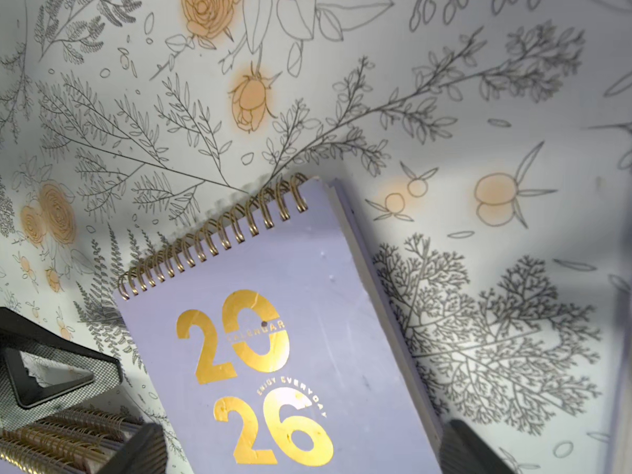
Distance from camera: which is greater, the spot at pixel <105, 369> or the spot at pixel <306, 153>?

spot at pixel <105, 369>

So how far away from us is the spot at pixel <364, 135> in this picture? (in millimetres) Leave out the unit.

121

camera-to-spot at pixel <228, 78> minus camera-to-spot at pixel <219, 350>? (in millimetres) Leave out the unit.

-26

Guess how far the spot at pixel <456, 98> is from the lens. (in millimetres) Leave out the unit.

106

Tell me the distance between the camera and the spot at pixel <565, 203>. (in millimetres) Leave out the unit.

101

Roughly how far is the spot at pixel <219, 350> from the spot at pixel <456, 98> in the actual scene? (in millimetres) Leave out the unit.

137

